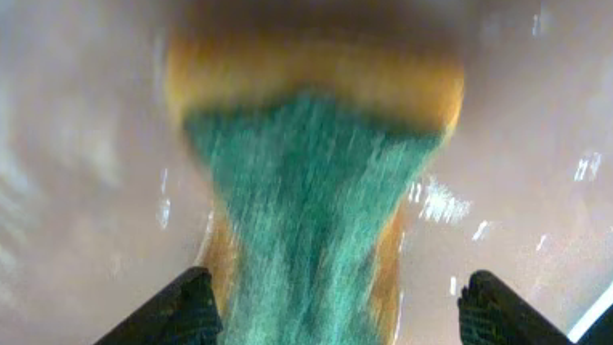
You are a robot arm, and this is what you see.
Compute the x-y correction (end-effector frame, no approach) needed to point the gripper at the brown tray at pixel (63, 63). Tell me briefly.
5.3 centimeters to the left and 3.6 centimeters up, roughly.

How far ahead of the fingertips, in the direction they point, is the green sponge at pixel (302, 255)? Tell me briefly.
Roughly 1.7 centimeters.

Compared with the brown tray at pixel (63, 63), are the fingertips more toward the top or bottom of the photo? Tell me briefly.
The fingertips are nearer the bottom of the photo than the brown tray at pixel (63, 63).

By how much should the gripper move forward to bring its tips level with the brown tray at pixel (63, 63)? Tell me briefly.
Looks like 2.4 centimeters.

